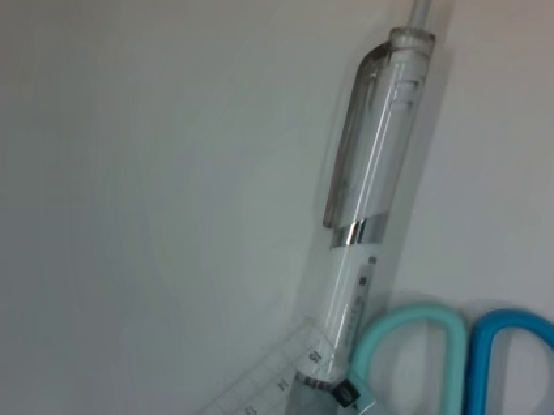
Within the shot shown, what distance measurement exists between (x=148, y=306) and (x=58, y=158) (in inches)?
1.70

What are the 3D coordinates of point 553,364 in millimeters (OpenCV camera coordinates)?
(64, 36, 183)

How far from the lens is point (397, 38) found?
0.182m

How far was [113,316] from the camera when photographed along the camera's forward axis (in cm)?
19.4

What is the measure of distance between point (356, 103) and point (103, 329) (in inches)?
3.24

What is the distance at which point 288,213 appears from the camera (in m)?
0.191

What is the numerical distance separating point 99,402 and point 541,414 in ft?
0.344

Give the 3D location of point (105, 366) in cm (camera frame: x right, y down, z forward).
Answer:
(-4.2, 3.9, 19.4)

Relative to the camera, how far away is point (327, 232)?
0.189 meters

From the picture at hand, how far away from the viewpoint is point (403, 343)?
0.185 metres

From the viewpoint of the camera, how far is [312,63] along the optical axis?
0.192m

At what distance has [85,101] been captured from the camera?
19.7 centimetres

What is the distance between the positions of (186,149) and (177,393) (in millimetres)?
60

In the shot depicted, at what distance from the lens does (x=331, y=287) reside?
179mm

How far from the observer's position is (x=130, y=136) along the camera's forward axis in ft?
0.642

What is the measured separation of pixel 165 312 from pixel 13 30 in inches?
3.15

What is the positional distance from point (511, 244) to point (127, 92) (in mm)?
99

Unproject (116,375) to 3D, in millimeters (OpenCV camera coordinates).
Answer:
(-39, 41, 193)
